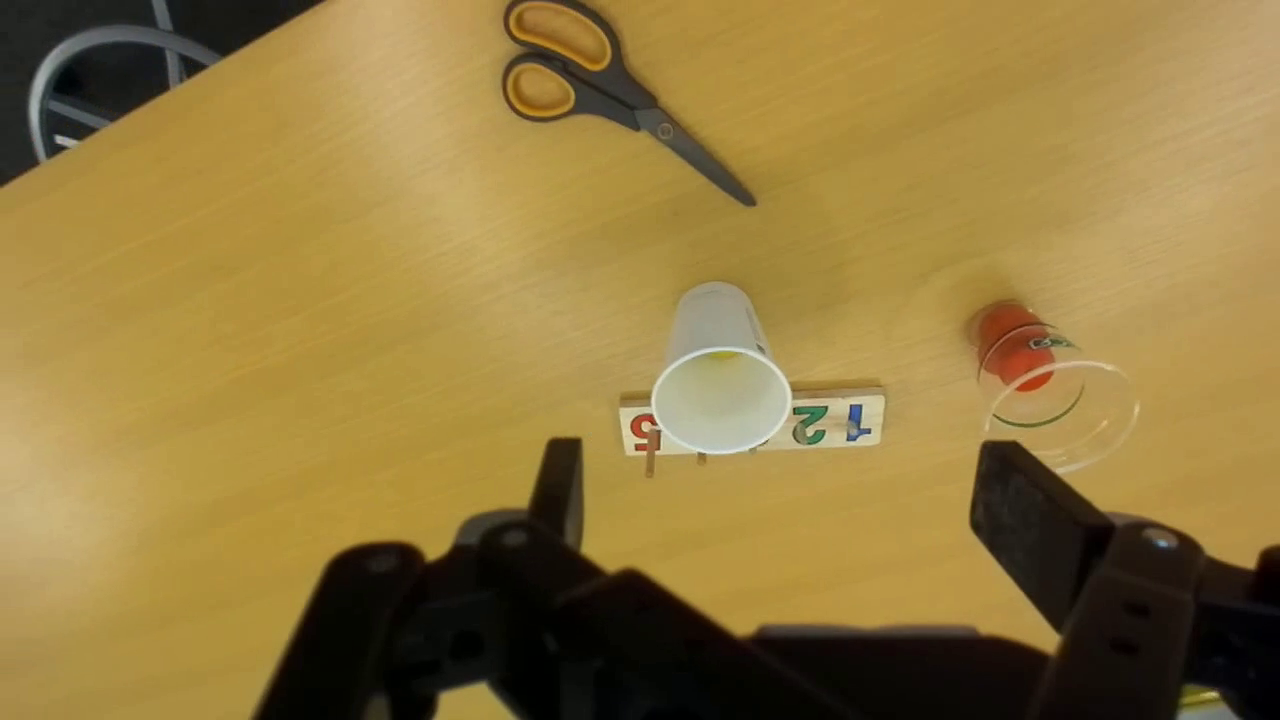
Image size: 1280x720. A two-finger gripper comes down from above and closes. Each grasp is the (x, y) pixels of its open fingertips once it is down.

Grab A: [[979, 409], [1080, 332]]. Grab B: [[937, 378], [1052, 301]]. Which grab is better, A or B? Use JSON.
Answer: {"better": "A", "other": "slips"}

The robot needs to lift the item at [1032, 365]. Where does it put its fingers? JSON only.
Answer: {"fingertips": [[970, 404], [1079, 326]]}

